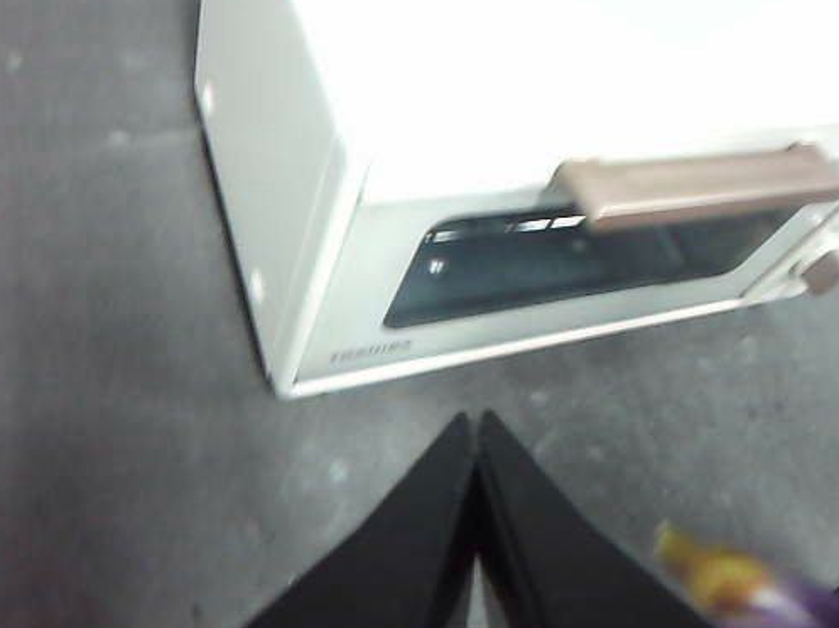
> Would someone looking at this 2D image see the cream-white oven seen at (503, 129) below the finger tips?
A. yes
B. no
B. no
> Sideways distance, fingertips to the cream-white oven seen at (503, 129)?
Right 0.8cm.
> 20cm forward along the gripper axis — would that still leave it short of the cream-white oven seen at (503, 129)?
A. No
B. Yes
A. No
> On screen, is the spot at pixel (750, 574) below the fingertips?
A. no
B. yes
B. yes
